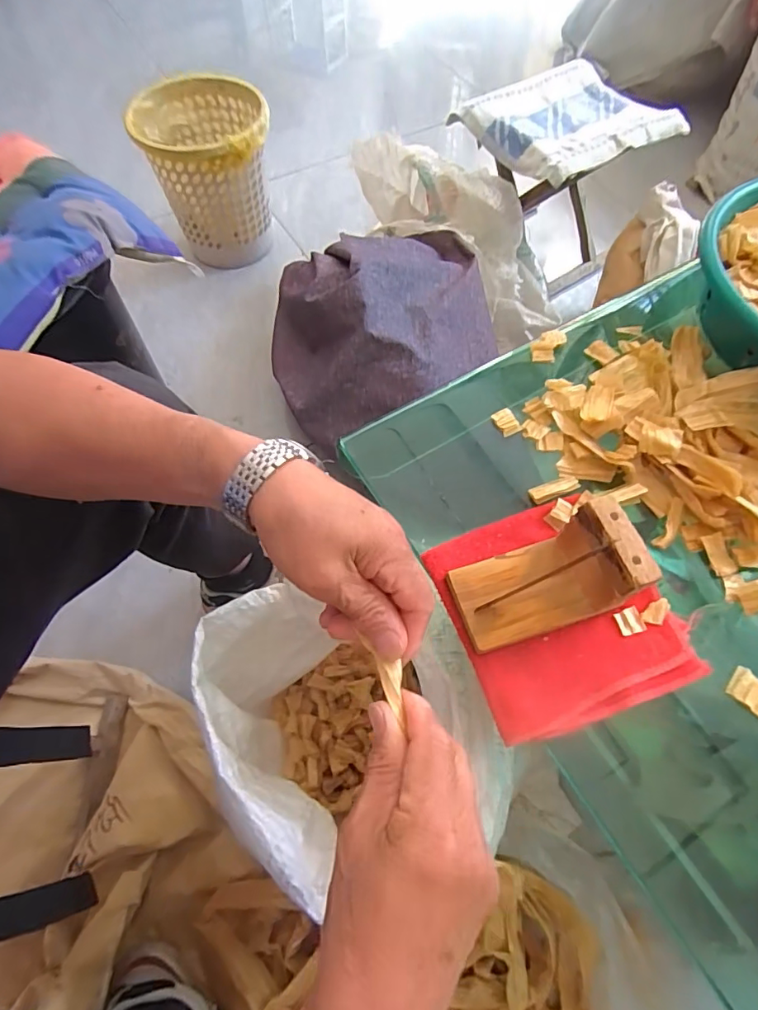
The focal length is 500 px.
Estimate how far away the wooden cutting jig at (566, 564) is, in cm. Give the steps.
Opposite edges: (465, 631), (639, 534)
Physical size ≈ 13.2 cm
Size in the image = √((639 - 465)² + (631 - 534)²) = 199 px
Depth = focal length · physical size / size in the image = 500 · 13.2 / 199 = 33.2 cm
